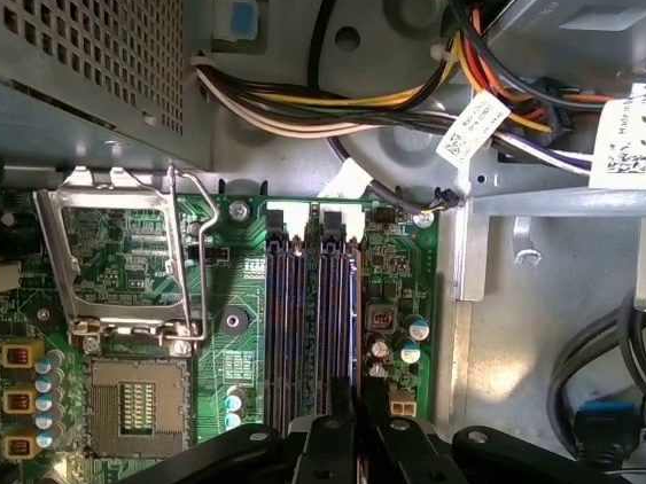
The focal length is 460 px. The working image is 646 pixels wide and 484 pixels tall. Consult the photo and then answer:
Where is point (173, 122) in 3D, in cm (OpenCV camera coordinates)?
(-4.5, -3.6, 13.6)

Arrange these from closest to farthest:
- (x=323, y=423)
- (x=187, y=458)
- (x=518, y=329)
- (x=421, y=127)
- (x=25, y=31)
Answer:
1. (x=25, y=31)
2. (x=187, y=458)
3. (x=323, y=423)
4. (x=421, y=127)
5. (x=518, y=329)

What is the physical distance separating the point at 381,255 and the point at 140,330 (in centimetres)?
9.7

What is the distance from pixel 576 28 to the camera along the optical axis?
125mm

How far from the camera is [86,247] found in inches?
6.92

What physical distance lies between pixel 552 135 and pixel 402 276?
7.4 centimetres

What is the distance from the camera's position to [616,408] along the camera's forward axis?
195mm

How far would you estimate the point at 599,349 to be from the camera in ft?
0.615

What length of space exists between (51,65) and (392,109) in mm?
129

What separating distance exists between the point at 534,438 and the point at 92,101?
0.216m

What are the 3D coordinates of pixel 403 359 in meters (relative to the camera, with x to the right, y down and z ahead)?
(0.031, 0.046, 0.174)

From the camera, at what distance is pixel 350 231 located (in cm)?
16.2

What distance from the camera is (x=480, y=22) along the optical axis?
0.435 feet

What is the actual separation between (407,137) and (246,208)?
73mm

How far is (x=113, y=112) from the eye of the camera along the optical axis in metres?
0.094

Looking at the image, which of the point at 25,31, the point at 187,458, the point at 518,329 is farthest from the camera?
the point at 518,329

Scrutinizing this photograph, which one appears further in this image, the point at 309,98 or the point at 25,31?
the point at 309,98

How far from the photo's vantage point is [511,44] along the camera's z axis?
0.452 ft

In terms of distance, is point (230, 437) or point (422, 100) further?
point (422, 100)

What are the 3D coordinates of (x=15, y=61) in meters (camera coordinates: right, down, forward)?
(-0.042, -0.025, 0.062)

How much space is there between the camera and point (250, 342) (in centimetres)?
18.0

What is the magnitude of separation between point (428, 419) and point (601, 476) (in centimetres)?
11.5

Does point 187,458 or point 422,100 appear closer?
point 187,458
